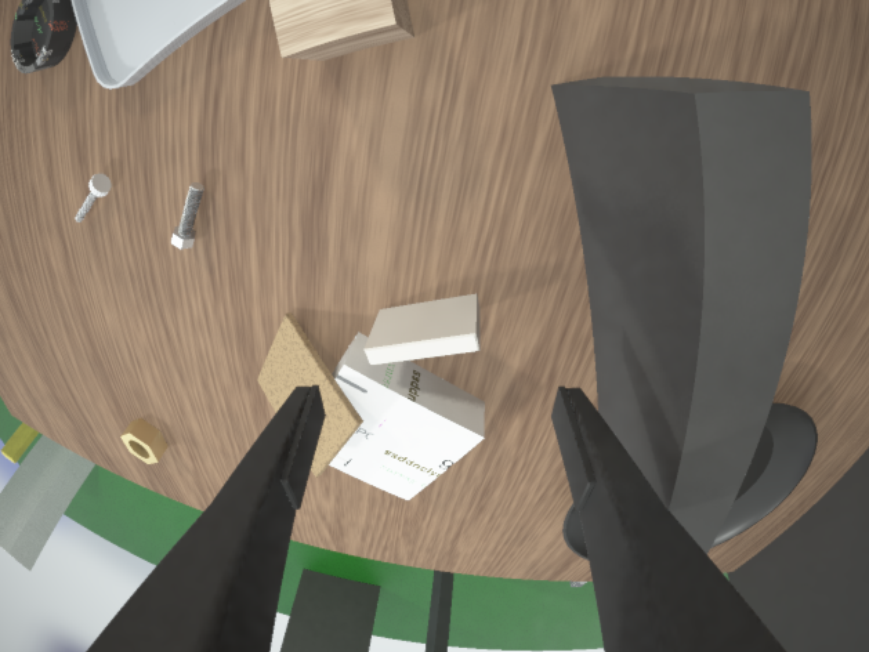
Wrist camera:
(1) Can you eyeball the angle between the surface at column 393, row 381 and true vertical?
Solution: 1 deg
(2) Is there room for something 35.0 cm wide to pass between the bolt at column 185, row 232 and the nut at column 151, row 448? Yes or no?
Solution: no
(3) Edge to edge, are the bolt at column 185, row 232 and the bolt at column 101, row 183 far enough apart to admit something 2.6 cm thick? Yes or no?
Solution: yes
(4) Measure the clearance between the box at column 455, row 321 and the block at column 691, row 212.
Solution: 5.4 cm
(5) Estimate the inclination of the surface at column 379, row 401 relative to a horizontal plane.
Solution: 0 deg
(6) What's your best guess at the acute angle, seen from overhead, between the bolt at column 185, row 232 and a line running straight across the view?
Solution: 57 deg
